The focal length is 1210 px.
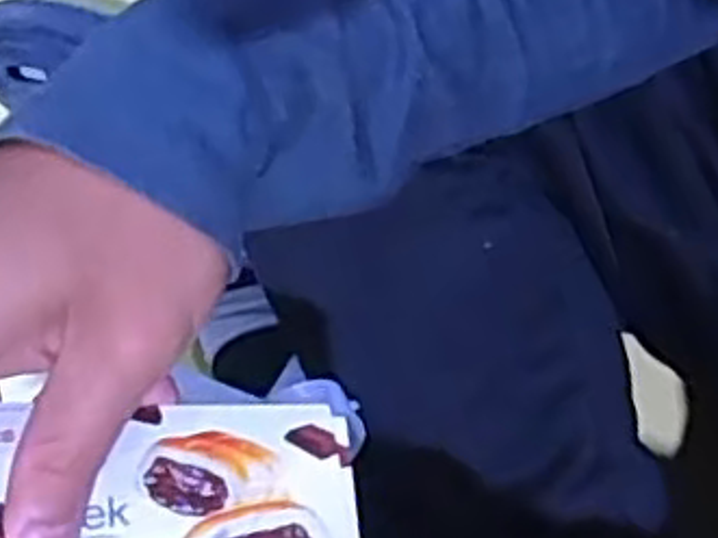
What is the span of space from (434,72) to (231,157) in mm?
65

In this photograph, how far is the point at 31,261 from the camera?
9.97 inches

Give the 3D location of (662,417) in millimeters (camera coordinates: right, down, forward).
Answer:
(141, 69, 578)

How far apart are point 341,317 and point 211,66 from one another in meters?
0.177

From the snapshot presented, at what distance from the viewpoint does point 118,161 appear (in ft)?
0.862

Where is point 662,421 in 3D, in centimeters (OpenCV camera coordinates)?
(14.1, 7.1, 57.8)

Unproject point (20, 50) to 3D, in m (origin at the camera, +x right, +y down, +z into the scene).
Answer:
(-0.147, -0.095, 0.517)

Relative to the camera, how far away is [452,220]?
42.1cm

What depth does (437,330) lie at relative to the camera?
42.9 cm

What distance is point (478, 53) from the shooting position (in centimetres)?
32.1

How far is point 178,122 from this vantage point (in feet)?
0.892

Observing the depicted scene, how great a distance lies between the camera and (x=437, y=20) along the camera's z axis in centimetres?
31.1

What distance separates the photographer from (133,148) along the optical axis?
265 millimetres

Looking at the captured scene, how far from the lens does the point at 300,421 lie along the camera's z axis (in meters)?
0.323
